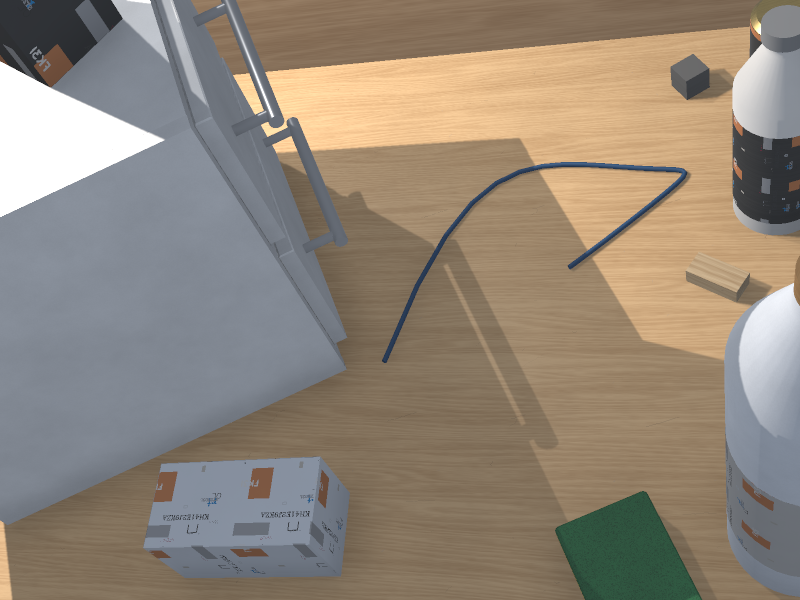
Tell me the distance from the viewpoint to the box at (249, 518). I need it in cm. 70.4 cm.
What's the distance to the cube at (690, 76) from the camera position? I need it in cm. 87.3 cm.
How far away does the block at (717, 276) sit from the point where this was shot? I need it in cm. 77.1 cm.
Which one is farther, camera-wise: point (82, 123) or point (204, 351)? Point (204, 351).
